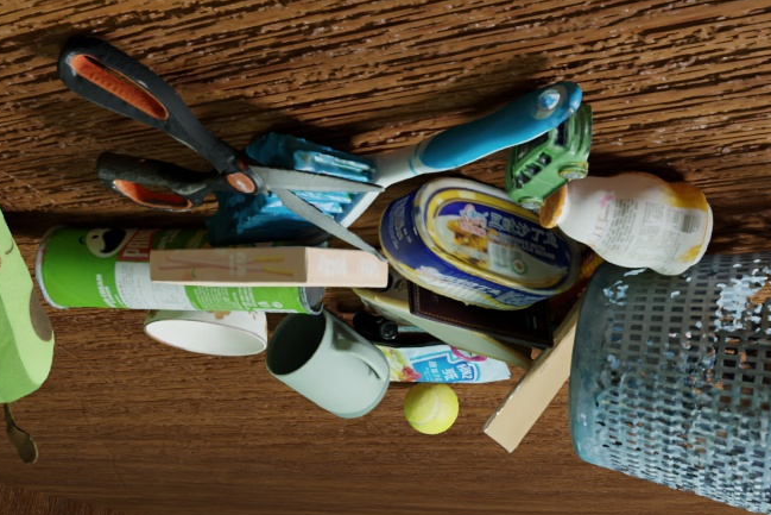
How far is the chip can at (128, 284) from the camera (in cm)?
90.4
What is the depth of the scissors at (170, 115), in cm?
66.5
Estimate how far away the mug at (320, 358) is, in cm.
108.3
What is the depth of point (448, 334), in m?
0.92
